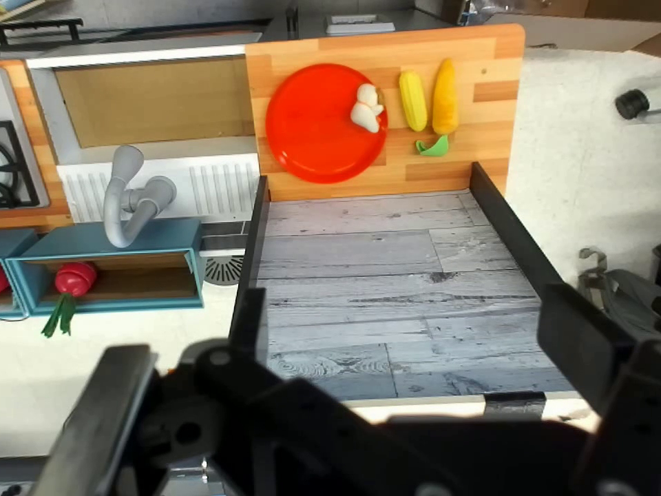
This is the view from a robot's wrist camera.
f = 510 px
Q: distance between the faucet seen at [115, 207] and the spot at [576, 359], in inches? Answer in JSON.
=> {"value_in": 21.8}
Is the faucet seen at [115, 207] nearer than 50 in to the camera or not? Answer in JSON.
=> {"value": true}
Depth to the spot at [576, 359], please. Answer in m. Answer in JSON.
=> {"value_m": 0.140}
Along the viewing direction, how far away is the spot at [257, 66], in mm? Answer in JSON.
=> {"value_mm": 706}
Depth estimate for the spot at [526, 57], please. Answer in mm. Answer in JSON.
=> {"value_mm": 1209}
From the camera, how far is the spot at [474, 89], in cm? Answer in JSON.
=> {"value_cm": 72.5}
